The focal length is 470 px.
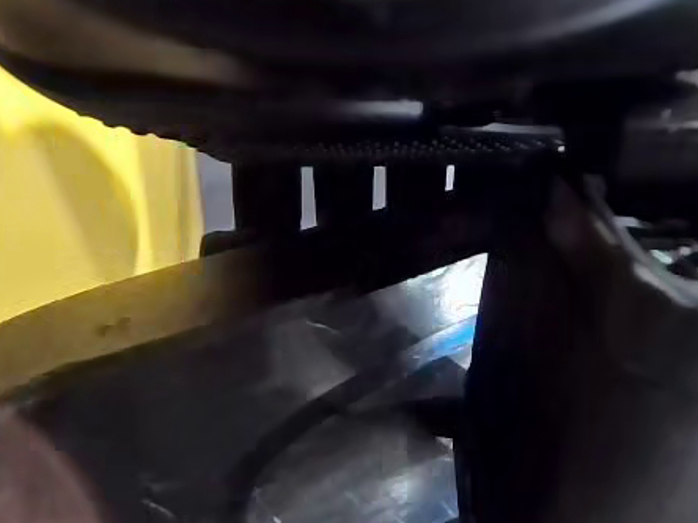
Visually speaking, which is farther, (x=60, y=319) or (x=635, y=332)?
(x=60, y=319)

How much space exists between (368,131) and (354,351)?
0.034 m

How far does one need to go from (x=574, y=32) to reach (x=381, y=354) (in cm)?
5.2

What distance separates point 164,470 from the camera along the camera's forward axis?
0.073 meters

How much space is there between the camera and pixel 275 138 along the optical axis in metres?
0.069

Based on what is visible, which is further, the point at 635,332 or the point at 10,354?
the point at 10,354

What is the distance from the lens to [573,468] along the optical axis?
59 millimetres

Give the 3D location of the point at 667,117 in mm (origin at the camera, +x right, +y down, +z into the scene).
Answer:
(36, -17, 51)

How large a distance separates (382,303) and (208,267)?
0.031 meters

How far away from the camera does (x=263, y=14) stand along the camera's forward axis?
0.045 m

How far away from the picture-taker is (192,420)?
0.073 meters

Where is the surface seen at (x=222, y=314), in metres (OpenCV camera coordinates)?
(-0.019, 0.008, 0.071)

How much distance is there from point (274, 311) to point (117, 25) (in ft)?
0.132

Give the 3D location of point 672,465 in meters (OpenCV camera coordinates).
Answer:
(0.037, 0.023, 0.052)

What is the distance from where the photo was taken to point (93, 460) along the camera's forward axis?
0.070m

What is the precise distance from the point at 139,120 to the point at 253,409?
0.045m

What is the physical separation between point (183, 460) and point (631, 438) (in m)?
0.062

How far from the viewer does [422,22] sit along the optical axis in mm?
44

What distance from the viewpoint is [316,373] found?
7.5cm

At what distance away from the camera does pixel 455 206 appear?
8.7cm
